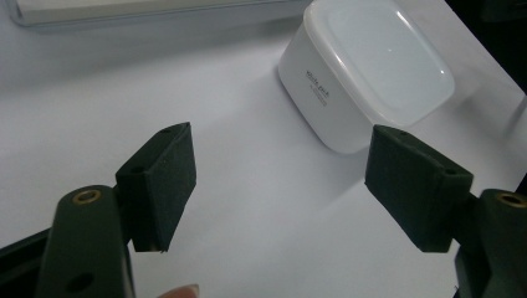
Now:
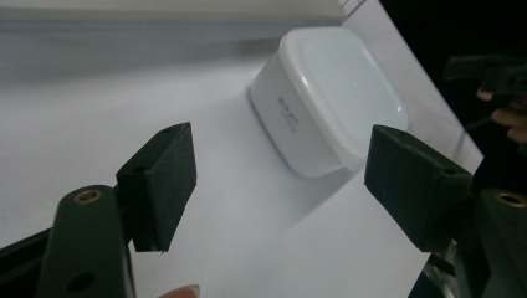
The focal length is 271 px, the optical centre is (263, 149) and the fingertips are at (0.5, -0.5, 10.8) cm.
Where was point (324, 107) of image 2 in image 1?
[356, 76]
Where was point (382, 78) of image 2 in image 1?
[420, 41]
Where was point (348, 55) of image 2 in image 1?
[380, 20]
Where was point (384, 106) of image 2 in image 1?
[424, 70]
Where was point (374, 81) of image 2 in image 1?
[412, 45]
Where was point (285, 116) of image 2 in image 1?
[314, 90]
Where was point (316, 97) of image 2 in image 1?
[346, 67]
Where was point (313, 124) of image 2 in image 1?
[345, 96]
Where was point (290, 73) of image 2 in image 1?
[317, 45]
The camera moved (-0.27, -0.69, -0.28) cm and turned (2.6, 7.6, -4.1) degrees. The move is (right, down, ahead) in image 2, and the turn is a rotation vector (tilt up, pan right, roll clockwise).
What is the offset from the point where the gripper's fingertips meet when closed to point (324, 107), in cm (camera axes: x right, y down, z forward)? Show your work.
Same point in image 1: (356, 76)
Lens distortion: small, but there's too little parallax to triangulate reliably
Estimated depth: about 18.6 cm
Right of the camera = (x - centre x) * depth / focal length = (324 - 263) * 18.6 / 271 = 4.2 cm
Down from the camera = (y - centre y) * depth / focal length = (107 - 149) * 18.6 / 271 = -2.9 cm
Offset = (right, down, depth) - fingertips = (4.2, -2.9, 18.6) - (0.5, -0.5, 10.8) = (3.7, -2.4, 7.8) cm
Between the fingers? no
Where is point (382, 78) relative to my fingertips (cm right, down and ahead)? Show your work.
Same point in image 1: (420, 41)
Lens distortion: small
Without the rotation = (420, 41) rotated by (-2.6, -7.6, 4.1) degrees = (379, 71)
Parallax in y = 71 - 78 = -7 px, too small to triangulate
Estimated depth: about 25.7 cm
Right of the camera = (x - centre x) * depth / focal length = (382 - 263) * 25.7 / 271 = 11.3 cm
Down from the camera = (y - centre y) * depth / focal length = (78 - 149) * 25.7 / 271 = -6.7 cm
Offset = (right, down, depth) - fingertips = (11.3, -6.7, 25.7) - (0.5, -0.5, 10.8) = (10.8, -6.2, 14.9) cm
Between the fingers? no
